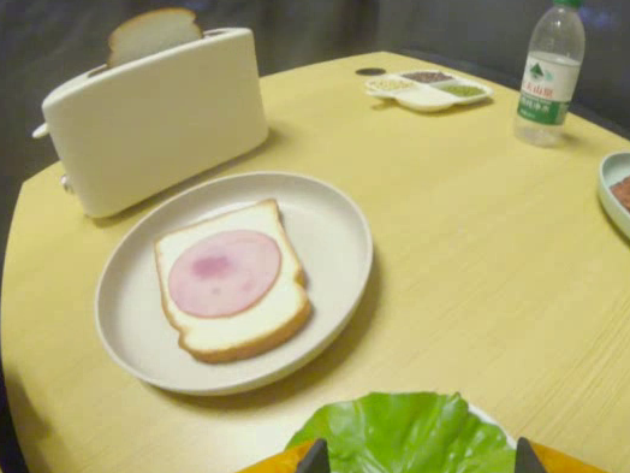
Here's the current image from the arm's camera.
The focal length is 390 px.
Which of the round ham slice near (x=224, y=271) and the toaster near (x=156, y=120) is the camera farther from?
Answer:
the toaster
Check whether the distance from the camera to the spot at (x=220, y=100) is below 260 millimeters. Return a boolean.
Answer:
False
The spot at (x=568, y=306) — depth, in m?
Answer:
Depth: 0.236 meters.
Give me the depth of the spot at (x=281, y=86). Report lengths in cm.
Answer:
It's 66.1 centimeters away.
